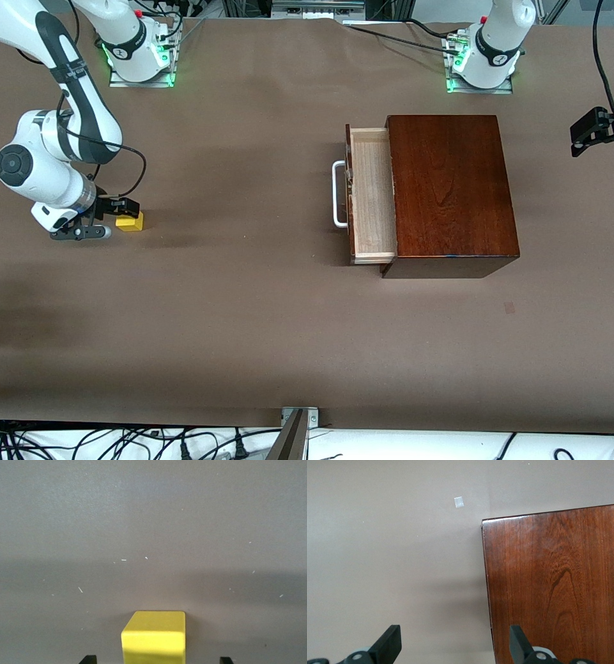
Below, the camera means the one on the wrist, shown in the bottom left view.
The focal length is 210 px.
How much left-right adjustment before the fingers are lined up with the block at [155, 647]? Left: 4 millimeters.
Is the block at [155, 647] higher or lower than the gripper's aim point in the wrist camera, and by what distance? Up: 11 millimeters.
